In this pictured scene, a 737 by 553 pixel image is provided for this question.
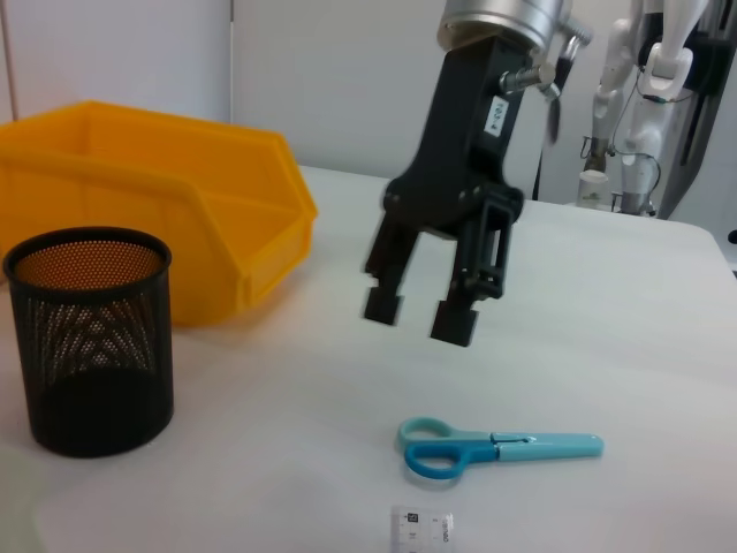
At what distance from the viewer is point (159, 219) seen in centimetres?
46.9

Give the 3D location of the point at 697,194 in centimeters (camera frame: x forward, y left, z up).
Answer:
(204.3, -97.0, 24.7)

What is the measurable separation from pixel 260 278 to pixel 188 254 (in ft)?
0.176

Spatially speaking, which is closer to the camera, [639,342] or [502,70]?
[502,70]

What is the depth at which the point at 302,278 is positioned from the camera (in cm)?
61.1

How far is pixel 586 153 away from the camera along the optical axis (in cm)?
253.6

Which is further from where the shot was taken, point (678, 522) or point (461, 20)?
point (678, 522)

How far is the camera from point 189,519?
352 mm

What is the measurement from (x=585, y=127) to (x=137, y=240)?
237.4 centimetres

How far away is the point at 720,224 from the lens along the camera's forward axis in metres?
2.068

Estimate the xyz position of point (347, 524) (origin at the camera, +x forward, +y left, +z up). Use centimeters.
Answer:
(35.8, 0.7, -12.4)

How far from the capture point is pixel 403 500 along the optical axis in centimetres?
37.7

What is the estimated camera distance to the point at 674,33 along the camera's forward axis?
174.5cm

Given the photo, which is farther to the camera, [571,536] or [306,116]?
[306,116]

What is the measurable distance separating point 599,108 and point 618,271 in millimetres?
1854

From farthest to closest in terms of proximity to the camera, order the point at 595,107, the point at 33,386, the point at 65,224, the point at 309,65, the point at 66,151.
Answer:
the point at 595,107 > the point at 309,65 > the point at 66,151 > the point at 65,224 > the point at 33,386

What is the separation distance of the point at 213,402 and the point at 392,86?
0.546 m

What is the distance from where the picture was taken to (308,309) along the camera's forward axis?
56.0 cm

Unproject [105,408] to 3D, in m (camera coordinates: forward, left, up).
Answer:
(0.379, 0.137, -0.069)

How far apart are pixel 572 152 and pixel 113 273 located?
239.2 centimetres

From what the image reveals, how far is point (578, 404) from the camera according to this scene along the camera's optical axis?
472mm

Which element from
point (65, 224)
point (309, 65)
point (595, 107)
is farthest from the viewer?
point (595, 107)

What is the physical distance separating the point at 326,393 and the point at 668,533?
21.2cm
